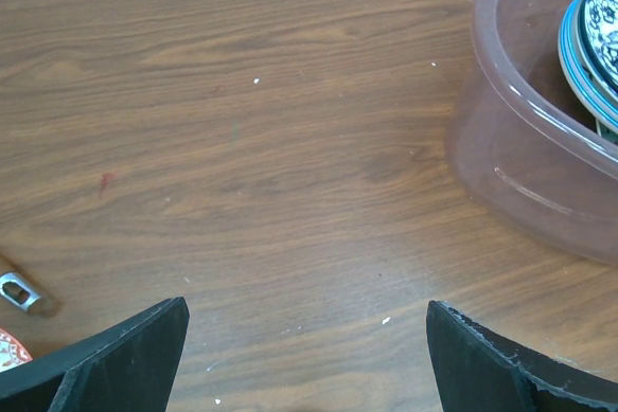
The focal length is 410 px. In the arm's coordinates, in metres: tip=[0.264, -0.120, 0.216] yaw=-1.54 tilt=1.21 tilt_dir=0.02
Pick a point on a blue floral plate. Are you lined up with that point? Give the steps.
Blue floral plate: at (612, 12)
Going straight down, the gripper lands at: (306, 361)
Offset right in the image ~ 0.284 m
Offset up in the image ~ 0.310 m
Image right, in the arm's axes = (cos(yaw), sin(yaw)) = (cos(-1.54), sin(-1.54)) = (0.031, -1.000)
Image up, in the arm's axes = (-sin(yaw), cos(yaw)) = (1.000, 0.031)
Move = offset right * image right + offset up * image up = 0.284 * (0.031, -1.000) + 0.310 * (1.000, 0.031) = (0.319, -0.274) m
Target = tip + move = (0.264, -0.120) + (0.319, -0.274) = (0.583, -0.394) m
Distance to move = sqrt(0.319**2 + (-0.274)**2) = 0.421 m
Lined up (within 0.02 m)? 0.421 >= 0.02, so no
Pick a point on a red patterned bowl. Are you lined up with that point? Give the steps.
Red patterned bowl: at (4, 353)
Going straight down, the gripper lands at: (306, 361)
Offset right in the image ~ -0.200 m
Offset up in the image ~ -0.001 m
Image right, in the arm's axes = (cos(yaw), sin(yaw)) = (cos(-1.54), sin(-1.54)) = (0.031, -1.000)
Image up, in the arm's axes = (-sin(yaw), cos(yaw)) = (1.000, 0.031)
Move = offset right * image right + offset up * image up = -0.200 * (0.031, -1.000) + (-0.001) * (1.000, 0.031) = (-0.007, 0.200) m
Target = tip + move = (0.264, -0.120) + (-0.007, 0.200) = (0.257, 0.080) m
Distance to move = sqrt((-0.007)**2 + 0.200**2) = 0.200 m
Lined up (within 0.02 m)? 0.200 >= 0.02, so no
